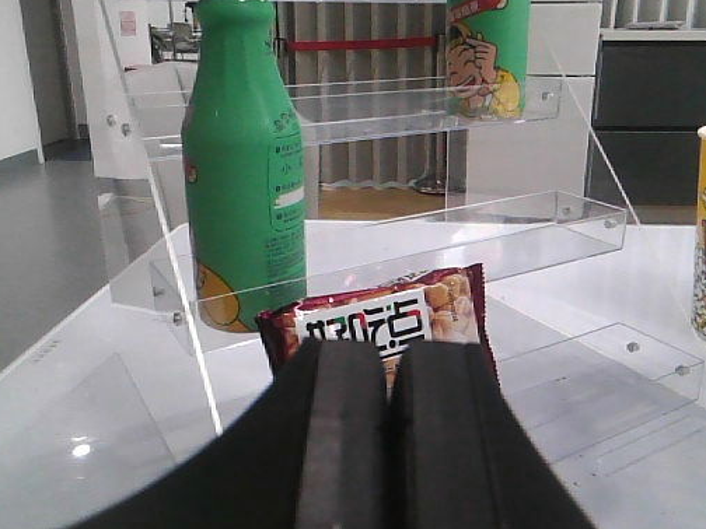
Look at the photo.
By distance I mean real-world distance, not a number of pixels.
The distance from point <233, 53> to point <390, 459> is 0.30 metres.
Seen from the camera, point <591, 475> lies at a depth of 0.42 metres.
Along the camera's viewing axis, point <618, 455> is 0.44 metres out.
